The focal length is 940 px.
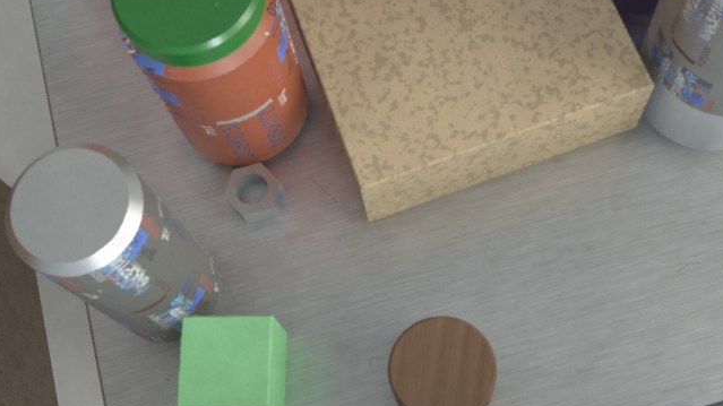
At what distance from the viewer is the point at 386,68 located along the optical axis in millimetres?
453

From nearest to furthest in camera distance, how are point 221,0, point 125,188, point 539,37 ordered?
point 125,188 → point 221,0 → point 539,37

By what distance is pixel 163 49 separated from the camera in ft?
1.26

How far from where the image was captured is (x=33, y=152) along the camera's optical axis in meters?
1.45

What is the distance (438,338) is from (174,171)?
17.2 centimetres

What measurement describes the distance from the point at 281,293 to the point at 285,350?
29 mm

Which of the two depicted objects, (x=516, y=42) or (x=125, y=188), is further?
(x=516, y=42)

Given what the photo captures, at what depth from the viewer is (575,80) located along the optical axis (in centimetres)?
44.2

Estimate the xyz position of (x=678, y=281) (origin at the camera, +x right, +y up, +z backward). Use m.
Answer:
(0.154, -0.038, -0.455)

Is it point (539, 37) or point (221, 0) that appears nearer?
point (221, 0)

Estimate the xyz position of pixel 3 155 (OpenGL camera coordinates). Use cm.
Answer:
(-54.8, 7.3, -145.7)

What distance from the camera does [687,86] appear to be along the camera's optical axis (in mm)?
430

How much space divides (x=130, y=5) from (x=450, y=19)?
0.505 ft

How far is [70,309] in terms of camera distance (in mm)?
1364

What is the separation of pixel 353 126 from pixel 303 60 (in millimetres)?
85

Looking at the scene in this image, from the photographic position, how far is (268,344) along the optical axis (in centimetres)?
42.1

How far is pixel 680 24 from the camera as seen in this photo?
404 mm

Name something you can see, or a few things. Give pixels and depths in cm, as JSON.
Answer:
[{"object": "jar", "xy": [213, 48], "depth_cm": 38.4}, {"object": "cylinder", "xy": [442, 373], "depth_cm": 41.6}, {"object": "block", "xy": [232, 366], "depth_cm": 41.9}, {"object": "can", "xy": [110, 241], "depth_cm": 34.4}]
